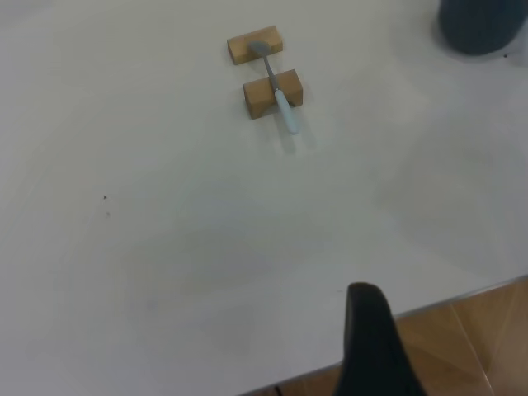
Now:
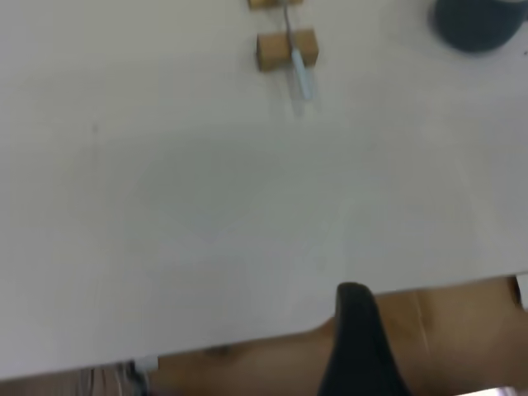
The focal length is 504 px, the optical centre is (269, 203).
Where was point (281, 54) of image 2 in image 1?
[266, 98]
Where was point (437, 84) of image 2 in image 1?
[424, 100]
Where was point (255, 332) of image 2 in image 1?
[280, 371]
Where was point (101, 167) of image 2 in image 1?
[110, 230]
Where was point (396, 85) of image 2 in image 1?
[383, 107]
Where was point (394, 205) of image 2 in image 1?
[402, 219]
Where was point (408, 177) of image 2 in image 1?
[412, 191]
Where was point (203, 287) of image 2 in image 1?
[221, 331]
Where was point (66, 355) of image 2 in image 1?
out of view
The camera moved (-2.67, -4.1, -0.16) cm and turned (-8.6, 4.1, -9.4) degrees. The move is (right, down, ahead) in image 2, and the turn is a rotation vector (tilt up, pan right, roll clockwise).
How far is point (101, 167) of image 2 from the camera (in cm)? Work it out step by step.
Same point in image 1: (110, 230)
Lens distortion: small
Without the rotation = (110, 230) rotated by (8.6, -4.1, 9.4) degrees = (72, 124)
Disparity in y = 124 - 167 = -43 px
Pixels from centre = 124 - 203 = -79 px
Depth = (focal length × move down - pixels from centre × move ahead) / disparity = (504 × (-4.1) - (-79) × (-0.16)) / (-43) = (-2066.4 - 12.64) / (-43) = -2079.04 / (-43) = 48.3 cm
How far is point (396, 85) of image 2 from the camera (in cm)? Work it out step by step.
Same point in image 1: (383, 107)
Lens distortion: small
Without the rotation = (383, 107) rotated by (8.6, -4.1, 9.4) degrees = (370, 46)
Disparity in y = 46 - 85 = -39 px
Pixels from centre = 46 - 203 = -157 px
Depth = (focal length × move down - pixels from centre × move ahead) / disparity = (504 × (-4.1) - (-157) × (-0.16)) / (-39) = (-2066.4 - 25.12) / (-39) = -2091.52 / (-39) = 53.6 cm
